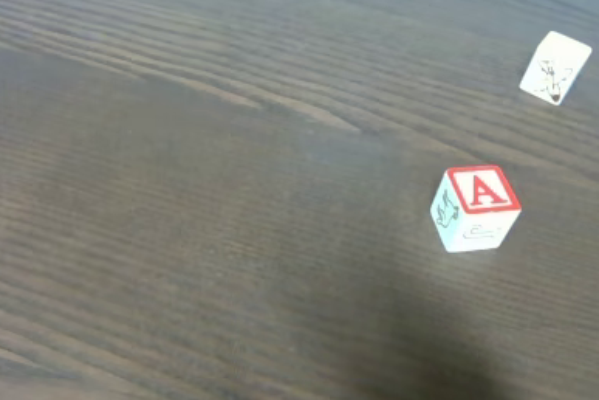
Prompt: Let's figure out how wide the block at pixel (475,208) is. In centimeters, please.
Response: It measures about 4.3 cm.

